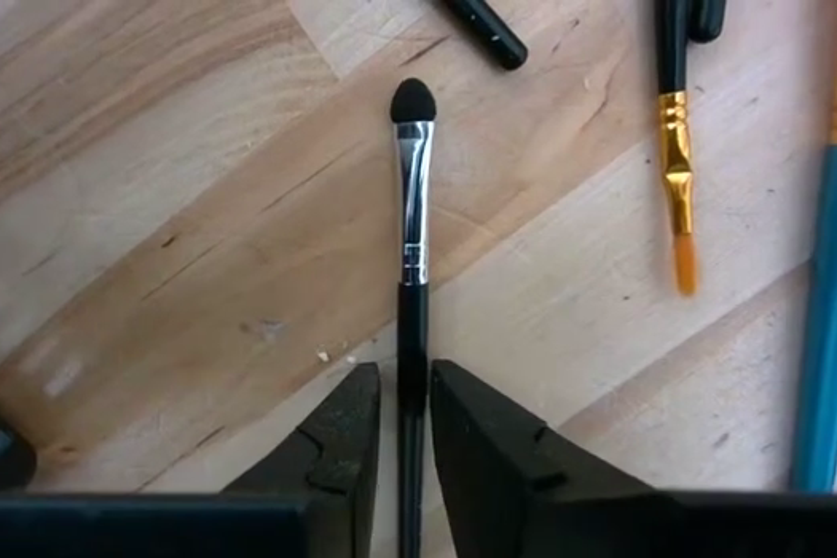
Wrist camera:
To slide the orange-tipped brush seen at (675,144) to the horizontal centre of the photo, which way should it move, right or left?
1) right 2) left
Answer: 2)
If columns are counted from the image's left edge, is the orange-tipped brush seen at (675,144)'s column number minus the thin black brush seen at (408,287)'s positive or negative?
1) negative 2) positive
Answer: 2)
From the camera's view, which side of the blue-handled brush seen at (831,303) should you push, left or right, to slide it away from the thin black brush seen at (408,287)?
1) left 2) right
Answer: 1)
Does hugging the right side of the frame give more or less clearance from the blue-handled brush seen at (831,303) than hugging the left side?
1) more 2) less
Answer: 2)
